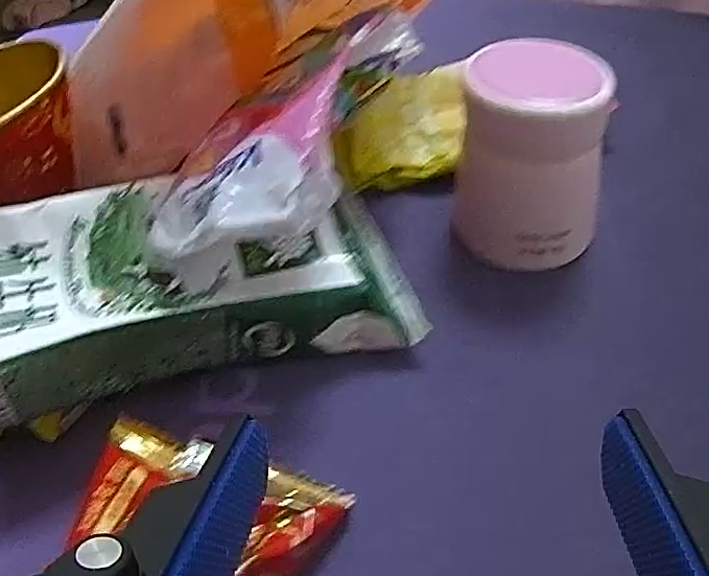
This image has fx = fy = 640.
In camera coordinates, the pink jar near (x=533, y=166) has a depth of 193mm.
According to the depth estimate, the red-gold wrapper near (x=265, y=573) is 144mm from the camera.
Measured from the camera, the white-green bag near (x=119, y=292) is 180mm away.
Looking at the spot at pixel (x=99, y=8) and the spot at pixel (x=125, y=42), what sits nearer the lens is the spot at pixel (x=125, y=42).
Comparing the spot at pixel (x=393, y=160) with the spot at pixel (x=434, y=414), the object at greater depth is the spot at pixel (x=393, y=160).
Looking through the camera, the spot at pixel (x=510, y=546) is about 157mm away.
